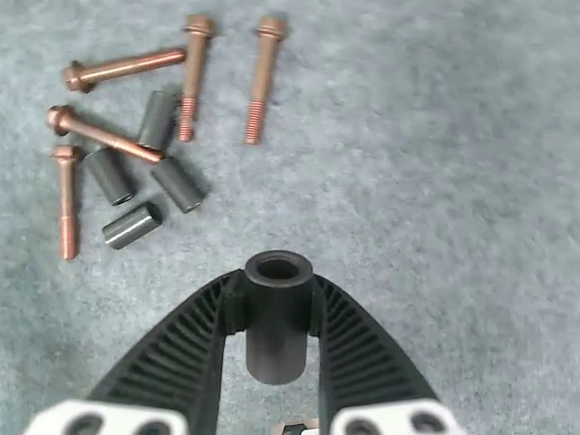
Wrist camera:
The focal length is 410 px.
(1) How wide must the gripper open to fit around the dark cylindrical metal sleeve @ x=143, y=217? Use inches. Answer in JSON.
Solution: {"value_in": 0.7}
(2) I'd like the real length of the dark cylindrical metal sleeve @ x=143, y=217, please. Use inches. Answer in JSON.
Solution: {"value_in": 1.5}
